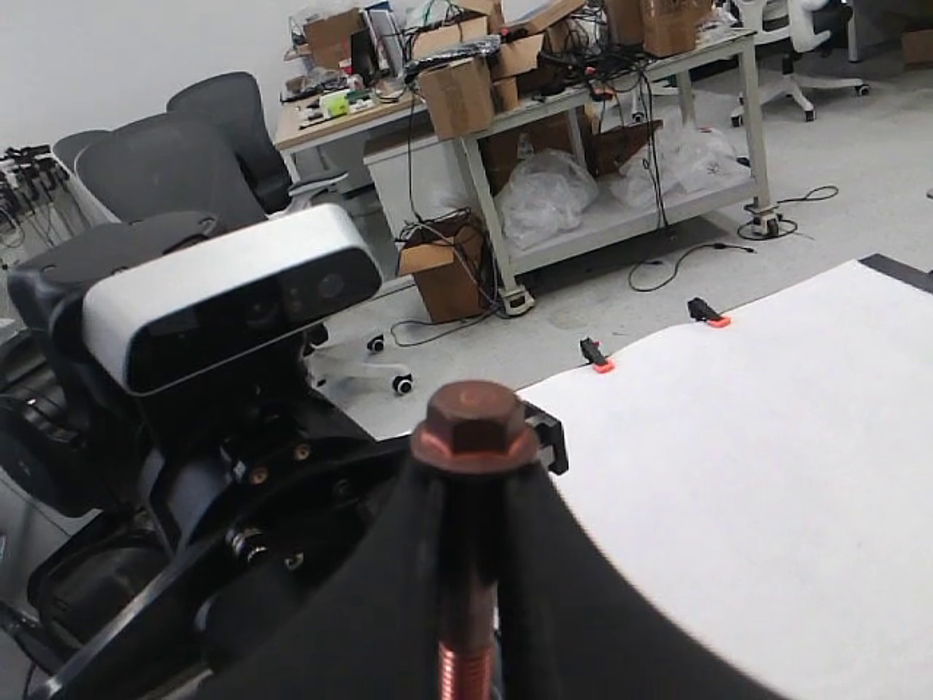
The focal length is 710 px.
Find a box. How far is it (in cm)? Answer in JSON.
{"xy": [455, 88], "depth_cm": 234.7}
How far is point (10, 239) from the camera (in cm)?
402.2
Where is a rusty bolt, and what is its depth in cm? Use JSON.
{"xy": [474, 433], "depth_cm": 10.6}
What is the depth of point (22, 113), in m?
4.260
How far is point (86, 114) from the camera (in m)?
4.318
